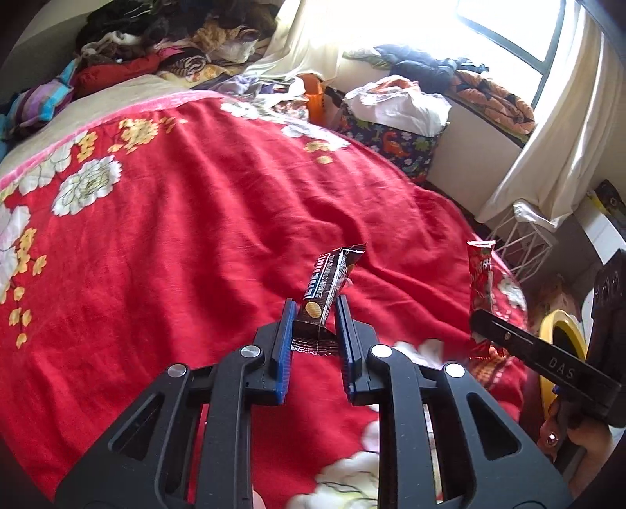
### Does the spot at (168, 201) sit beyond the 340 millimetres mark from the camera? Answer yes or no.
No

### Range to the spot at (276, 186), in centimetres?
The z-distance from the camera to the spot at (276, 186) is 22.9 centimetres.

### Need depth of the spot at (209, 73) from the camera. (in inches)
The distance from the camera to the spot at (209, 73) is 41.1 inches.

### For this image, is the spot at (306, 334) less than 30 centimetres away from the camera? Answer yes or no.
Yes

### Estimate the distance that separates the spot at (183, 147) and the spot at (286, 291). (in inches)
In the real scene, the spot at (183, 147) and the spot at (286, 291) are separated by 8.9 inches, point to point.

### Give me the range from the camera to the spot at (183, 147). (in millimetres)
The spot at (183, 147) is at a depth of 249 millimetres.

